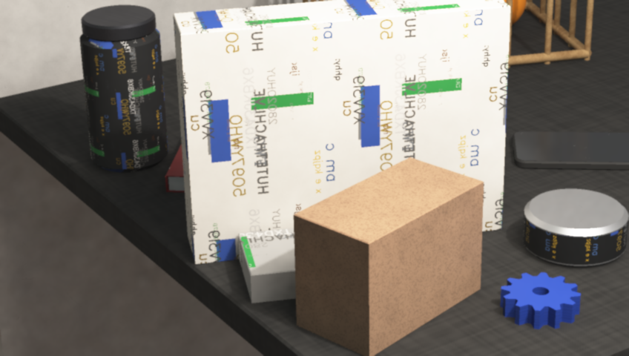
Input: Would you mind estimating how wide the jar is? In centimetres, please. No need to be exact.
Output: Edge to edge, the jar spans 7 cm.
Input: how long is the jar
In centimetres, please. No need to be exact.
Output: In the real world, the longest dimension of the jar is about 16 cm.
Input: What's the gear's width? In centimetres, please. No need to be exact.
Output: In reality, the gear is 6 cm wide.
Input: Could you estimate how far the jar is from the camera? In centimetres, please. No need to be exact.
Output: From where the picture was taken, the jar is about 128 cm away.
